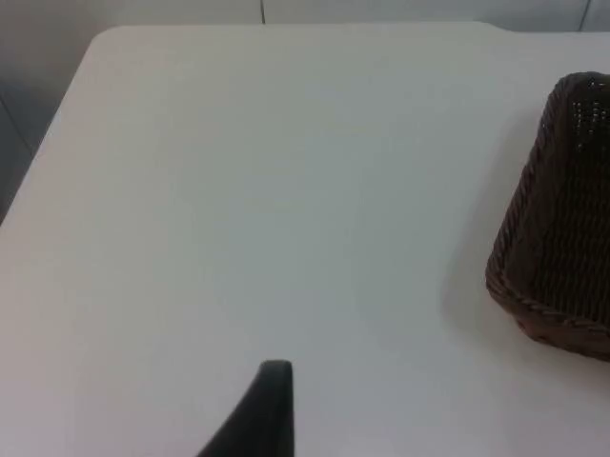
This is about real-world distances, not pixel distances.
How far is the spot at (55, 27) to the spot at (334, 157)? 43.1 cm.
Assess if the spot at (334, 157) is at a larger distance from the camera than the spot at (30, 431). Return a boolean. True
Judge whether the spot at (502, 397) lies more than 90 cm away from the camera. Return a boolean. False
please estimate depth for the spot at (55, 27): 75.1 cm.
